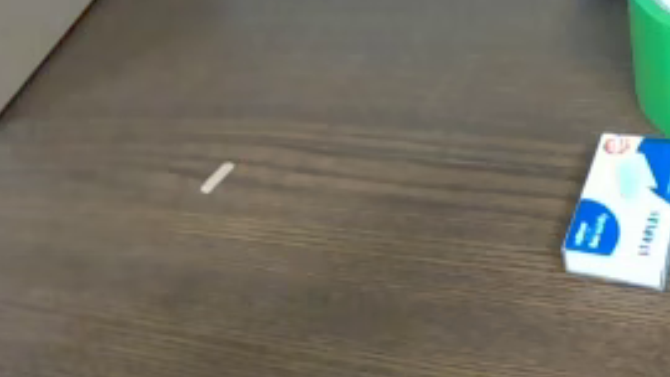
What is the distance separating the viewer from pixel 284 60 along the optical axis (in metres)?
0.388

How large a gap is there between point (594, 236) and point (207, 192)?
16.6 centimetres

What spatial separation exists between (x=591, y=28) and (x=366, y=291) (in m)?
0.150

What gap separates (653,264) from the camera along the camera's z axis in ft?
0.745

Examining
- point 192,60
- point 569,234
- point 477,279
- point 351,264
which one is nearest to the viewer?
point 569,234

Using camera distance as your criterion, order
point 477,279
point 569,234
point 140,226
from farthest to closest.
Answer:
1. point 140,226
2. point 477,279
3. point 569,234

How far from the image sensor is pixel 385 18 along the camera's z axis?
384 millimetres

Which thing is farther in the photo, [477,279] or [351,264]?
[351,264]

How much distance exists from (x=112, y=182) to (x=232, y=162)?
5.6cm

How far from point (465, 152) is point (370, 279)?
2.52 inches

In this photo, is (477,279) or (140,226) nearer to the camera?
(477,279)

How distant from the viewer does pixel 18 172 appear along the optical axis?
397mm

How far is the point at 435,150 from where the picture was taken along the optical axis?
0.313 meters

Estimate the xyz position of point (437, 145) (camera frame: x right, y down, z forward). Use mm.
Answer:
(41, -17, 313)

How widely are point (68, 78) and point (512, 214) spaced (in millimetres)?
262

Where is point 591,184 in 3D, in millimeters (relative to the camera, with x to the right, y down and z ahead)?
(83, -1, 252)

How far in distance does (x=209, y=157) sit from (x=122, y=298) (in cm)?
7.3

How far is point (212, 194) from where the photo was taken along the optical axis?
339mm

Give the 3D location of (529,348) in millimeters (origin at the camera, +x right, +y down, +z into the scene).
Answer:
(59, 49, 237)

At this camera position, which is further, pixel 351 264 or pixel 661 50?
pixel 351 264

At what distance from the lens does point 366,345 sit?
26.1cm

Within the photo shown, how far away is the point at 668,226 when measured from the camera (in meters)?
0.233

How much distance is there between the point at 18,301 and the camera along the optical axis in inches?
13.18
